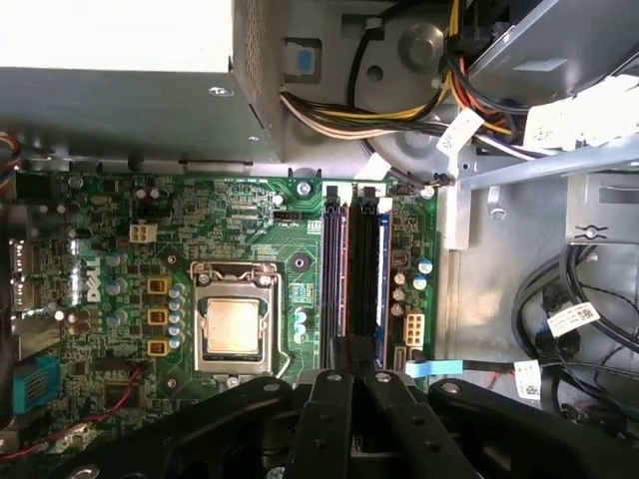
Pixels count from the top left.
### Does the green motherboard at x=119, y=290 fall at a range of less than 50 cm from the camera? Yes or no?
Yes

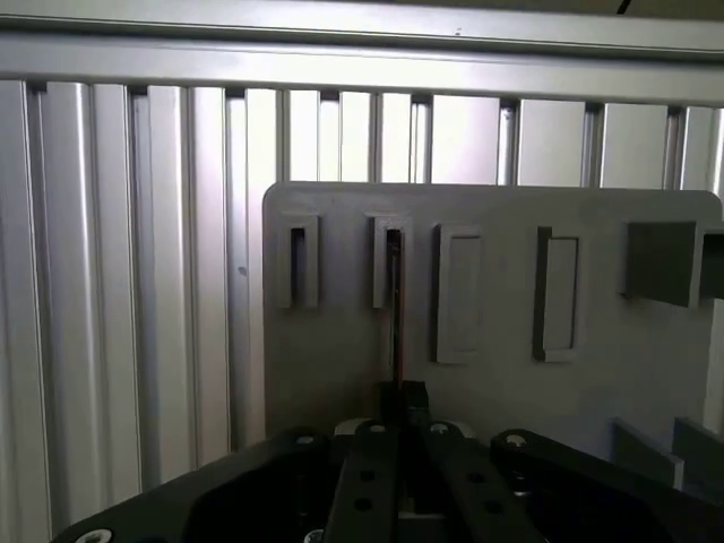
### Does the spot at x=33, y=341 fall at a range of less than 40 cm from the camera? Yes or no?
Yes

